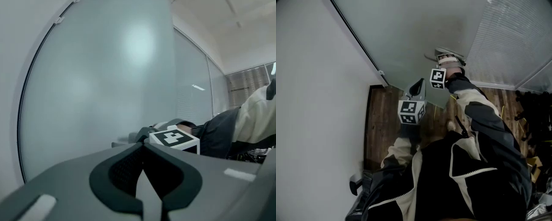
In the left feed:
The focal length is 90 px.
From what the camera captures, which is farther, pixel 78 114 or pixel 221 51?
pixel 221 51

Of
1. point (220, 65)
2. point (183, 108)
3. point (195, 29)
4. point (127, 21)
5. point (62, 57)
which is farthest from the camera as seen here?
point (220, 65)

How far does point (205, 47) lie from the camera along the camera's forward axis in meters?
1.244

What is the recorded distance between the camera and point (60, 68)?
1.306 feet

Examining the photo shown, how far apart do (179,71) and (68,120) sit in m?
1.026

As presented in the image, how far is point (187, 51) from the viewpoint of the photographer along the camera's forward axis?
0.956 m

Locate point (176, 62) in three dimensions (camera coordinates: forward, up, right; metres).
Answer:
(0.840, 0.500, 0.403)

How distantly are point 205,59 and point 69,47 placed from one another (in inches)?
70.50

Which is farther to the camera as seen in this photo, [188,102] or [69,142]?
[188,102]

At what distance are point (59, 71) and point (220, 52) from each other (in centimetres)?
340.7

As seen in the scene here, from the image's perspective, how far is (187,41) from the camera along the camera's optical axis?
0.987m

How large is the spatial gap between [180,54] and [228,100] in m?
1.998

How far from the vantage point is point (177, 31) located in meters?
0.889

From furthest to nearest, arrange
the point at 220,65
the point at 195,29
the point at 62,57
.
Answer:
the point at 220,65, the point at 195,29, the point at 62,57

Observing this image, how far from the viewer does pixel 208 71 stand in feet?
3.929

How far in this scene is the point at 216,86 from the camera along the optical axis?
132.4cm

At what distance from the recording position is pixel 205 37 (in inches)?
52.76

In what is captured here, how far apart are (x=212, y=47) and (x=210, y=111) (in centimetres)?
164.3

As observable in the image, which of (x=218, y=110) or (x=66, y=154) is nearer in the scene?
(x=66, y=154)

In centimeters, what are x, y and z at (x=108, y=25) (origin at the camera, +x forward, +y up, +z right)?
(50.2, 62.0, -22.7)

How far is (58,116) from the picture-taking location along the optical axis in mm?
411

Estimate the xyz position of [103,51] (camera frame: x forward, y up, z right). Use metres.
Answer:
(0.499, 0.364, -0.226)

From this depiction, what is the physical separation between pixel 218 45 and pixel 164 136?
3.365 metres
